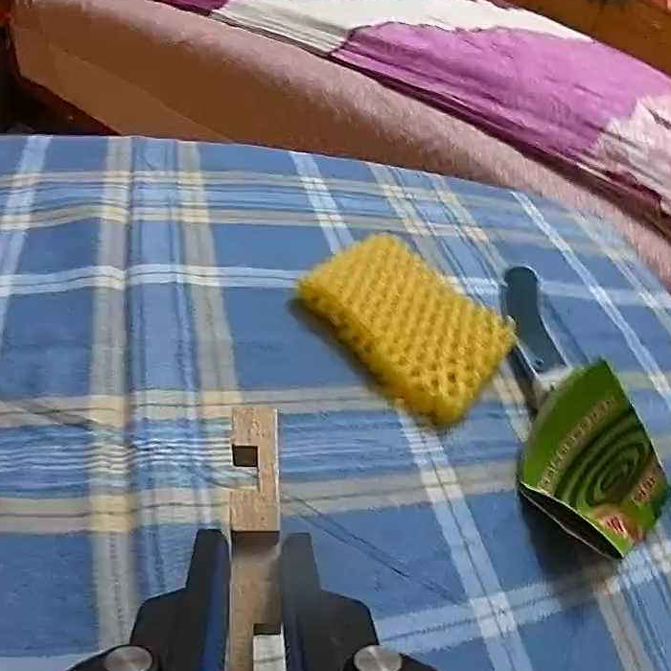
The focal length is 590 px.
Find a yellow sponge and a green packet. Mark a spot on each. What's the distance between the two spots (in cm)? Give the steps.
Yellow sponge: pixel (429, 345), depth ≈ 21.3 cm
Green packet: pixel (590, 471), depth ≈ 18.6 cm
Offset in the image plane ≈ 7.1 cm
Depth offset = 21.3 − 18.6 = 2.7 cm
Distance = √(offset in the image plane² + depth offset²) = √(7.1² + 2.7²) = 7.6 cm
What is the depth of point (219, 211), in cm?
27.3
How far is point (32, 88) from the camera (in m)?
1.304
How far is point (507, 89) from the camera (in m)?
0.707
